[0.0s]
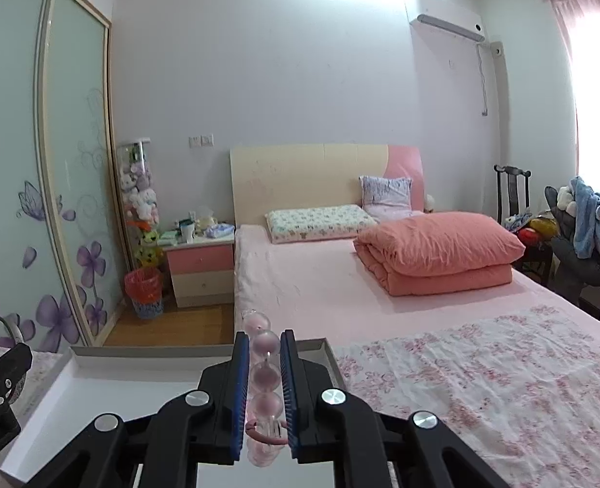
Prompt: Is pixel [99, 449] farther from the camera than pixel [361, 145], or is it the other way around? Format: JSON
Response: {"result": "pixel [361, 145]"}

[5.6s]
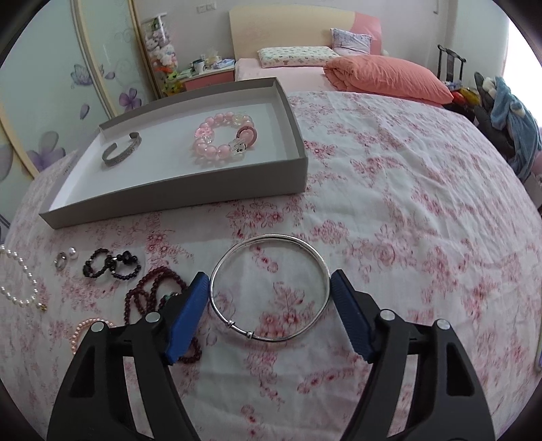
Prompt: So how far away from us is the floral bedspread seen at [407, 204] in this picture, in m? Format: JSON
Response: {"result_m": 0.15}

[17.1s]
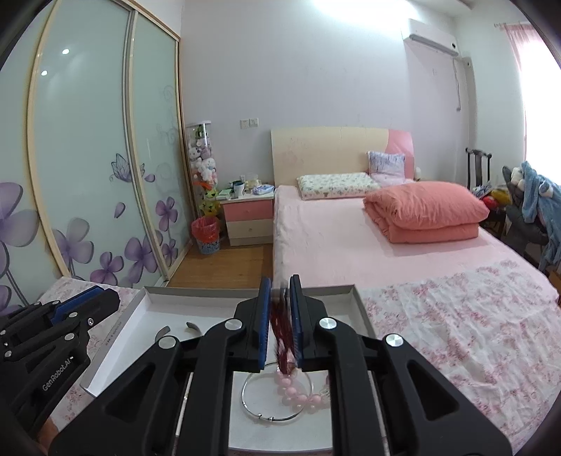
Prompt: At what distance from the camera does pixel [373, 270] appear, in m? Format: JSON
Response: {"result_m": 0.84}

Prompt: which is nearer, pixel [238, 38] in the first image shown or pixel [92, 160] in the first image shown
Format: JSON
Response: {"result": "pixel [92, 160] in the first image shown"}

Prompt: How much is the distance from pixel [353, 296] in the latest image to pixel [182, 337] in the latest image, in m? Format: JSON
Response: {"result_m": 0.24}

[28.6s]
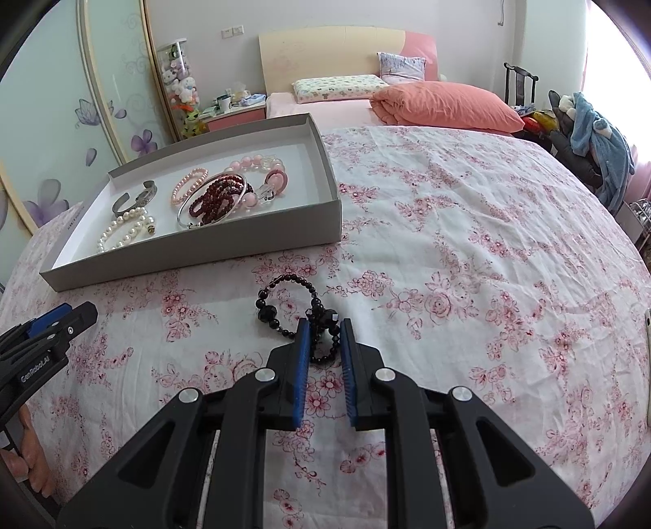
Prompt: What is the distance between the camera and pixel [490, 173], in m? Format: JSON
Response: {"result_m": 0.23}

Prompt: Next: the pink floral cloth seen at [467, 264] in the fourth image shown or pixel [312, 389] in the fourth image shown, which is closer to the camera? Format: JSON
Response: {"result": "pixel [312, 389] in the fourth image shown"}

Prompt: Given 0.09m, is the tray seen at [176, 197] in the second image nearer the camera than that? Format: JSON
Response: {"result": false}

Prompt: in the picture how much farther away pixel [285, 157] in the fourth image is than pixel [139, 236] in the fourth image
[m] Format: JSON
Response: {"result_m": 0.06}

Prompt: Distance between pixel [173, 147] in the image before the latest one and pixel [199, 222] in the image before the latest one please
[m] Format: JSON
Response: {"result_m": 0.75}

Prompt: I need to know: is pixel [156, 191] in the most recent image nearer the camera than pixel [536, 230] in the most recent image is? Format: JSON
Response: {"result": false}

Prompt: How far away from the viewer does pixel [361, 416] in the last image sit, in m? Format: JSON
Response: {"result_m": 0.06}

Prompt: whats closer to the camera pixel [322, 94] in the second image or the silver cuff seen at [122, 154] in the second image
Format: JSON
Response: {"result": "silver cuff seen at [122, 154] in the second image"}

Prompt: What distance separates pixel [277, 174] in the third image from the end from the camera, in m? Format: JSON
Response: {"result_m": 0.14}

